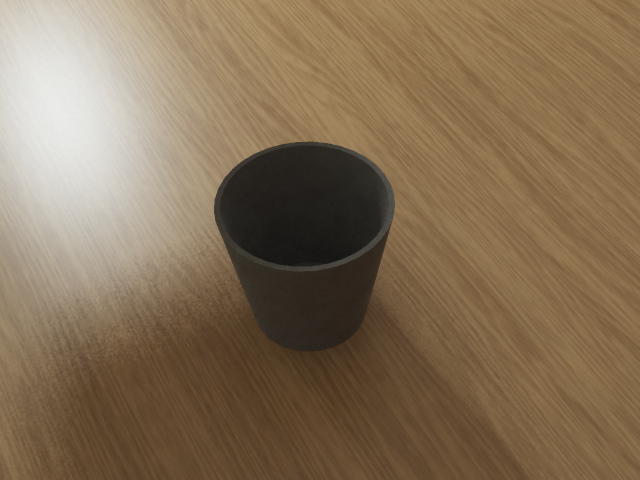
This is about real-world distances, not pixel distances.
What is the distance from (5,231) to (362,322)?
0.746 feet

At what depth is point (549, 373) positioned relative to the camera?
20.92 inches

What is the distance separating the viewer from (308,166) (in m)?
0.542

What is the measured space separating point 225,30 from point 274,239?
0.240 m

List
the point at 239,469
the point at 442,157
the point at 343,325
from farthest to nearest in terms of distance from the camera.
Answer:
the point at 442,157 > the point at 343,325 > the point at 239,469

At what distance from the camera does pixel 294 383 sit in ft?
1.744

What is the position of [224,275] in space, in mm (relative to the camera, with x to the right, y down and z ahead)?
(-55, 21, 583)

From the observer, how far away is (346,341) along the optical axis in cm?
54.9

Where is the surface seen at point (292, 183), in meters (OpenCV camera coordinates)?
(-0.015, -0.031, 0.548)

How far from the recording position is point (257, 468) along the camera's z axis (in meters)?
0.498

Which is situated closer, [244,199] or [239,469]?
[239,469]

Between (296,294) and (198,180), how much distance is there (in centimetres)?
17.0

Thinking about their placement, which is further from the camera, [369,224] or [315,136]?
[315,136]

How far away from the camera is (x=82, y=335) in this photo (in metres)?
0.557

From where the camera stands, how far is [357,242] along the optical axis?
0.557 m

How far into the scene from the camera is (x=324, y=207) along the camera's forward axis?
558 millimetres

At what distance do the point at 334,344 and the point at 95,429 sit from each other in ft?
0.435
